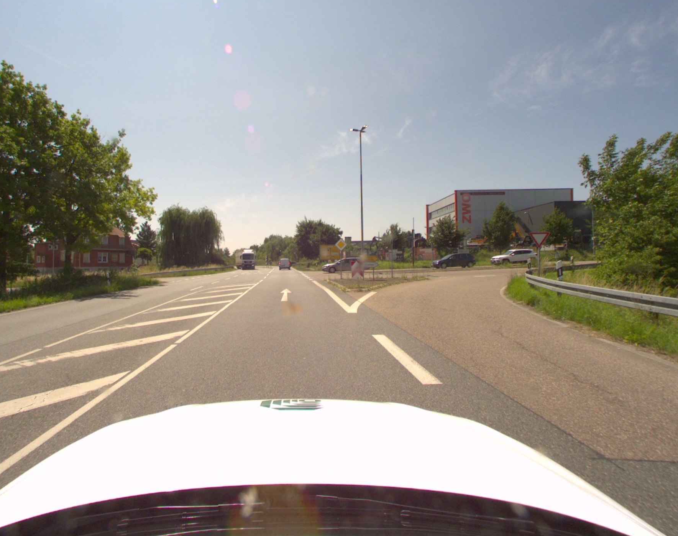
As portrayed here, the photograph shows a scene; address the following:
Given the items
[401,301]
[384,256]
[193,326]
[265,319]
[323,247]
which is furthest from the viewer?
[323,247]

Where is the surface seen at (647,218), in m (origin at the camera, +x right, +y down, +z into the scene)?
(14.87, -2.44, 20.73)

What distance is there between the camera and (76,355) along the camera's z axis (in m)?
5.83

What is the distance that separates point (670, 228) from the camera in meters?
18.7

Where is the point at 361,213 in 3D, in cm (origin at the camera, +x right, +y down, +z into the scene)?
(176, -491, 3456)

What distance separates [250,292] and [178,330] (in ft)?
29.9

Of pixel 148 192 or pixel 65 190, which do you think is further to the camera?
pixel 148 192

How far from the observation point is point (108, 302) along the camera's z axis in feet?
47.2

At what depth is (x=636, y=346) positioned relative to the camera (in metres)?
7.01

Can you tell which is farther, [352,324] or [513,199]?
[513,199]

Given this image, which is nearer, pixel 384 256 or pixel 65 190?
pixel 65 190

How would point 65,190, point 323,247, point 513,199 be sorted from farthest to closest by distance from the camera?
point 513,199, point 323,247, point 65,190

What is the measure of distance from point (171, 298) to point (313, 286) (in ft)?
25.5

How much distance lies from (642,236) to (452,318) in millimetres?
14202

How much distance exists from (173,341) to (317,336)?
2841 mm

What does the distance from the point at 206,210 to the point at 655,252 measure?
71.5 metres

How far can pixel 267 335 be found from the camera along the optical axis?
25.0 feet

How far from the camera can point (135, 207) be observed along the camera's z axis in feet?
90.7

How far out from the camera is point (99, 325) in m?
8.82

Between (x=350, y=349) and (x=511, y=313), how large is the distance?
20.0ft

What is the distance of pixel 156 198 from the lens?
27403 millimetres

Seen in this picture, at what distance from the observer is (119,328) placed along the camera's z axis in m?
8.40

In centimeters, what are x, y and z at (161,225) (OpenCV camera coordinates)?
(-3723, -877, 7253)
